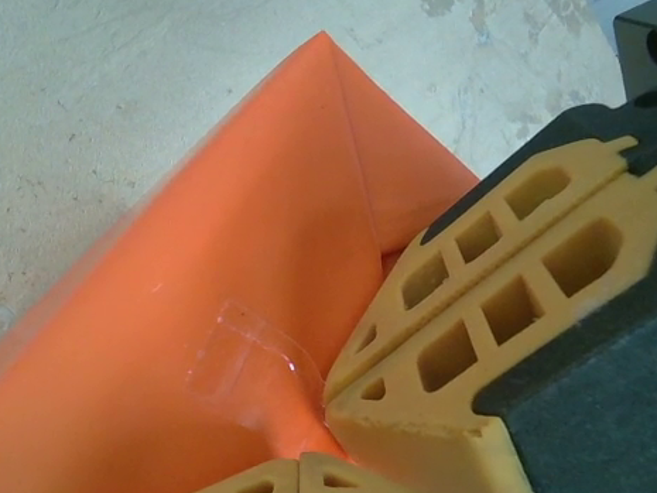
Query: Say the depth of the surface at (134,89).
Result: around 25.4 centimetres
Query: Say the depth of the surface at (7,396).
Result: around 7.1 centimetres
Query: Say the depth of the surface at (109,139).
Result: around 24.1 centimetres
